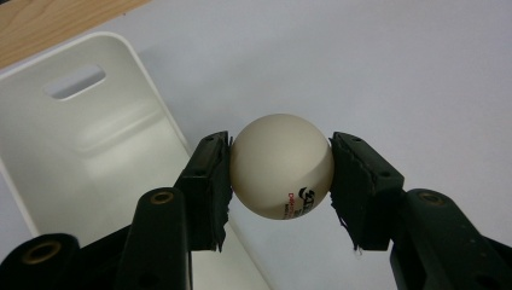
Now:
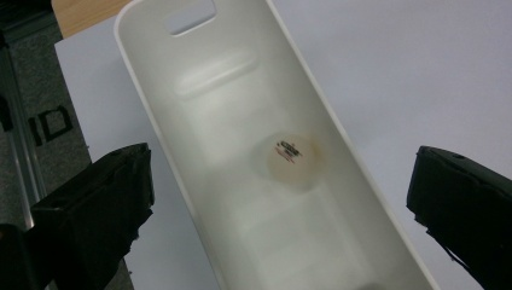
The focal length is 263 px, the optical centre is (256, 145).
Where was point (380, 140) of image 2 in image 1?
hidden
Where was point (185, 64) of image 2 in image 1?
[83, 122]
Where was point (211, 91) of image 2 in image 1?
[117, 145]
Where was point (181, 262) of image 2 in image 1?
out of view
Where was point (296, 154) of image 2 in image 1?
hidden
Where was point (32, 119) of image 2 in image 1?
out of view
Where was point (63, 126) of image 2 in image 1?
out of view
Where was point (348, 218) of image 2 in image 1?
[261, 259]
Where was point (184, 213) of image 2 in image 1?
hidden
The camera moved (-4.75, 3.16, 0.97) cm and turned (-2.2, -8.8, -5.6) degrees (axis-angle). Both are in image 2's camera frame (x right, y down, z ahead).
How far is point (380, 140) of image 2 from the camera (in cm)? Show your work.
Match in image 1: hidden, so can't triangulate
Estimated depth ≈ 23.2 cm
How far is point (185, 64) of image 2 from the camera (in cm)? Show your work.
Match in image 1: (83, 122)
Lens distortion: small
With the camera's turn undone = (83, 122) rotated by (2.2, 8.8, 5.6) degrees = (138, 100)
Disparity in x = 138 - 185 = -47 px
Pixels from centre = 138 - 256 = -118 px
Depth = (focal length × move right - pixels from centre × move ahead) / disparity = (263 × (-4.75) - (-118) × 0.97) / (-47) = (-1249.25 - (-114.46)) / (-47) = -1134.79 / (-47) = 24.1 cm
